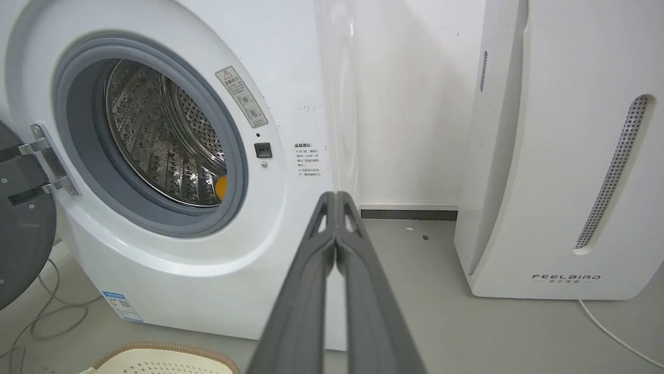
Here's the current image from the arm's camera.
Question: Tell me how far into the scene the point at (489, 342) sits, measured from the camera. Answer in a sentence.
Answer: The point at (489, 342) is at a depth of 54.9 centimeters.

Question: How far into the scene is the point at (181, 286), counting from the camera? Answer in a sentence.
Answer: From the viewpoint of this photo, the point at (181, 286) is 52.3 centimeters away.

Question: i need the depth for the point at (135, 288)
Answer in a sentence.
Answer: The point at (135, 288) appears at a camera distance of 56.2 centimeters.

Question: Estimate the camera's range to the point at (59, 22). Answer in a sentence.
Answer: Along the camera's viewing axis, the point at (59, 22) is 32.3 centimeters out.

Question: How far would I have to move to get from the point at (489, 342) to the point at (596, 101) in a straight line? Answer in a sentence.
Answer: The 3D distance between the point at (489, 342) and the point at (596, 101) comes to 51.2 centimeters.

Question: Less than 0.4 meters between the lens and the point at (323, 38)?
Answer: Yes

